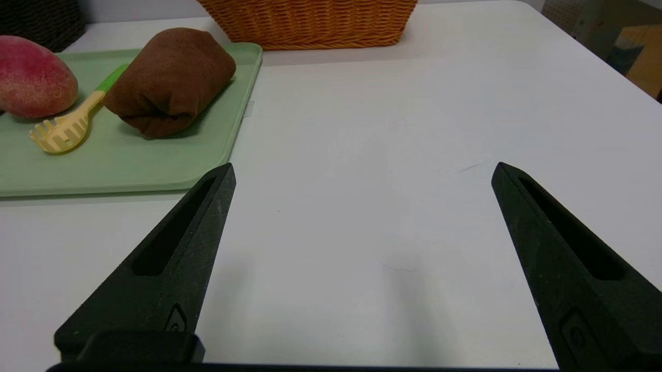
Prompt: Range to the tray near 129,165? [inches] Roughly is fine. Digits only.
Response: 11

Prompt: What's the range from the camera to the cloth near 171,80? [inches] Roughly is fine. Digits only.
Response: 11

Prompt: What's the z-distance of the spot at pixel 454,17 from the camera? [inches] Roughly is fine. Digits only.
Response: 20

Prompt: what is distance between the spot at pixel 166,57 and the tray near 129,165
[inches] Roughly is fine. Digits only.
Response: 4

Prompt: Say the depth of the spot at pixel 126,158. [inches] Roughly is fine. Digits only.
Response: 11

